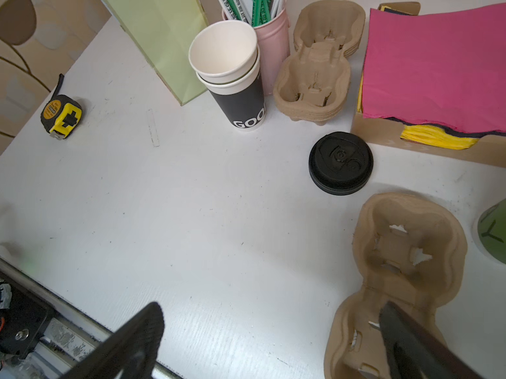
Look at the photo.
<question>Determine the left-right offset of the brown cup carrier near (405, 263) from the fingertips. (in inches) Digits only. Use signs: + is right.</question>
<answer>+6.5</answer>
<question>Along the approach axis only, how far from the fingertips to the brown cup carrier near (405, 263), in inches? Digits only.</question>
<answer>5.4</answer>
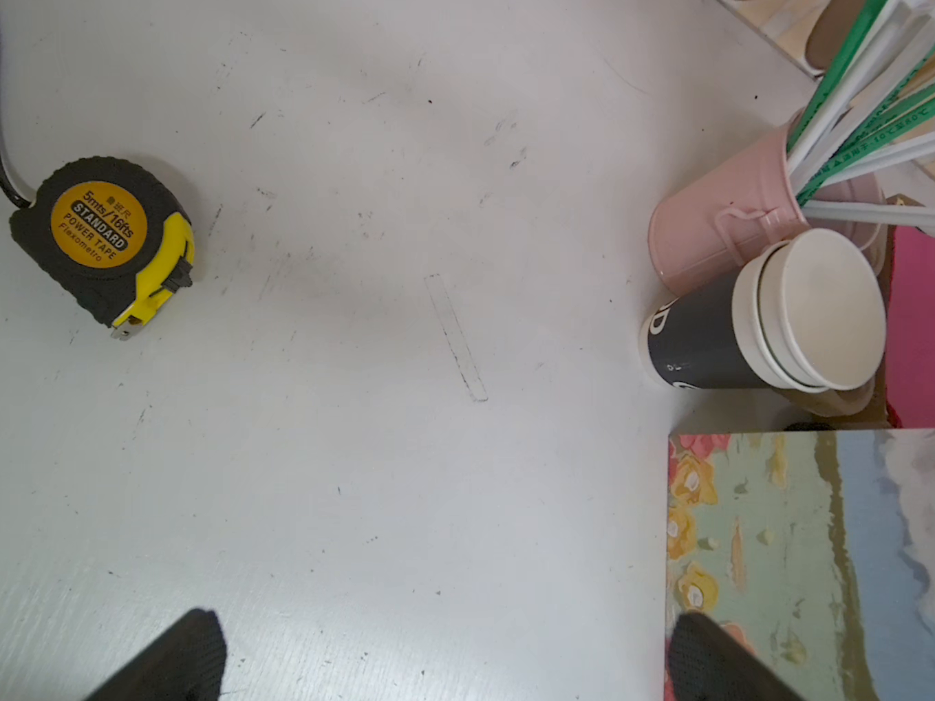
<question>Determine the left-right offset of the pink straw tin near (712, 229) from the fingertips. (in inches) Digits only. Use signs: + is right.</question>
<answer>+7.6</answer>
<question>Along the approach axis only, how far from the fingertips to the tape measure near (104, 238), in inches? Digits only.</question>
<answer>6.9</answer>
